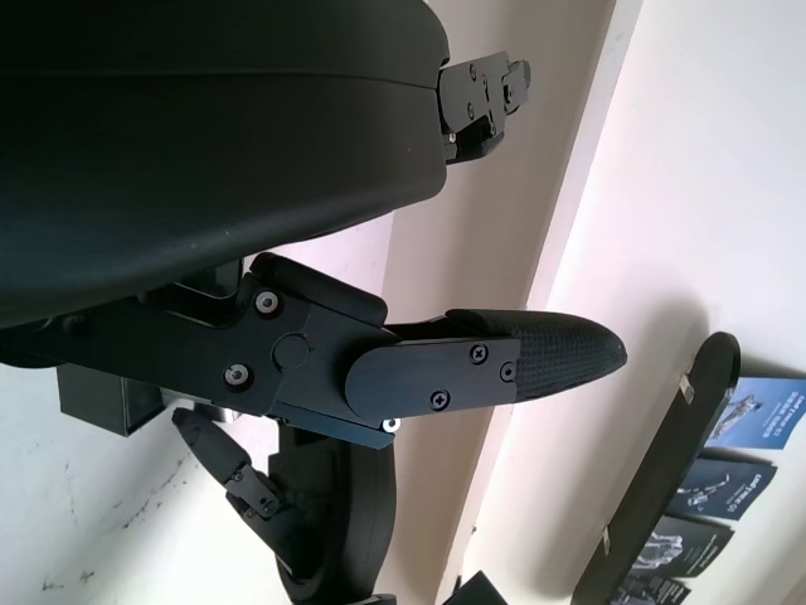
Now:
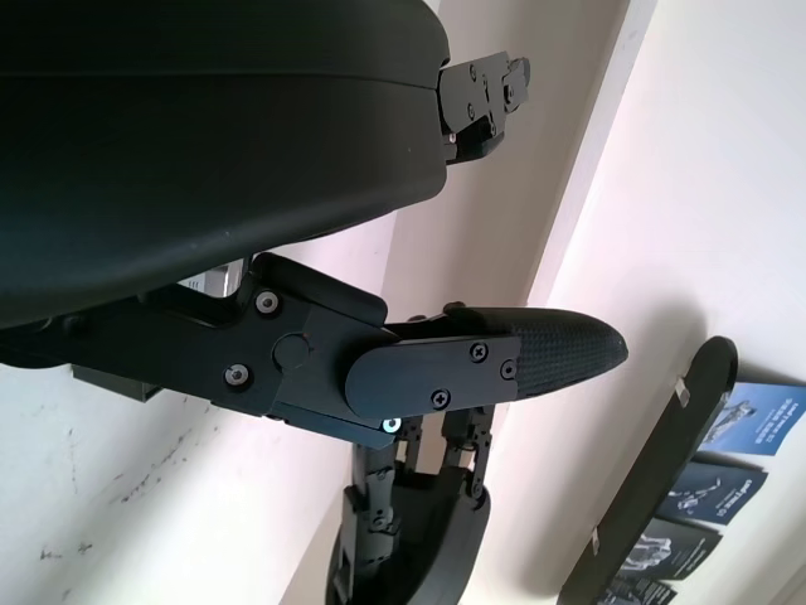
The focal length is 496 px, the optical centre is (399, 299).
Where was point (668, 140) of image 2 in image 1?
[660, 138]
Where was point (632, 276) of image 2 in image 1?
[631, 275]
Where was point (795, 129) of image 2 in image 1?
[788, 122]
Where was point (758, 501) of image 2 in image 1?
[769, 495]
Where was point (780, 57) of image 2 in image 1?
[769, 51]
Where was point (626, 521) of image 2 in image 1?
[636, 519]
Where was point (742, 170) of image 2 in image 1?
[736, 165]
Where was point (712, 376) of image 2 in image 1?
[715, 372]
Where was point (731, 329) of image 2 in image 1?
[732, 325]
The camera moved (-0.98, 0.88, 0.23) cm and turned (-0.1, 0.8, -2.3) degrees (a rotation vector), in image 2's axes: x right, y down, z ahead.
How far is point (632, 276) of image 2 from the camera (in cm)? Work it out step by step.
Match in image 1: (631, 275)
Lens distortion: small
Without the rotation = (631, 275) rotated by (0.1, -0.8, 2.3) degrees = (623, 283)
Disparity in x = 623 - 632 = -9 px, too small to triangulate
Depth by eye ~ 57.9 cm
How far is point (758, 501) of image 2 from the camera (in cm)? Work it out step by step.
Match in image 1: (769, 495)
Lens distortion: small
Without the rotation = (769, 495) rotated by (0.1, -0.8, 2.3) degrees = (750, 506)
Disparity in x = 750 - 758 = -8 px, too small to triangulate
Depth by eye ~ 65.8 cm
